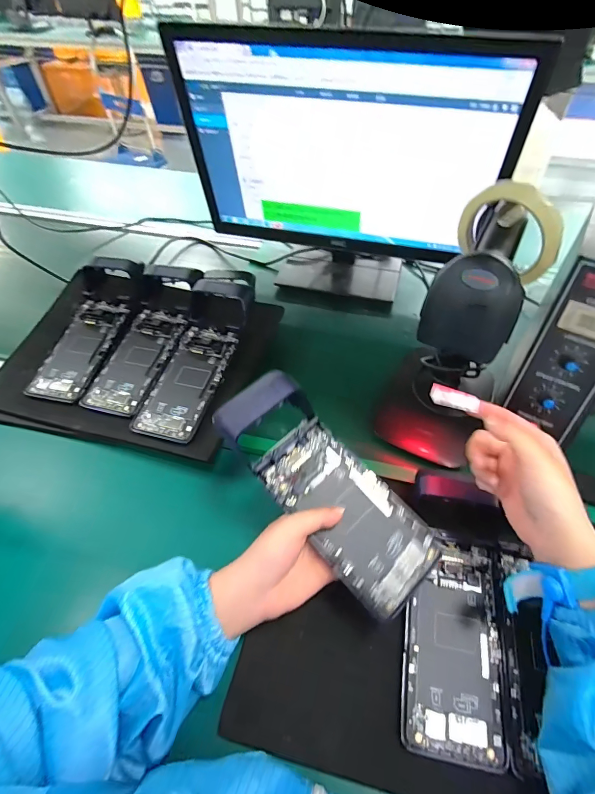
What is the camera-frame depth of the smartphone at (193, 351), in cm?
47.4
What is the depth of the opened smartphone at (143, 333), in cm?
49.5
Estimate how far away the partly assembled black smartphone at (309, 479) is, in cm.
33.6
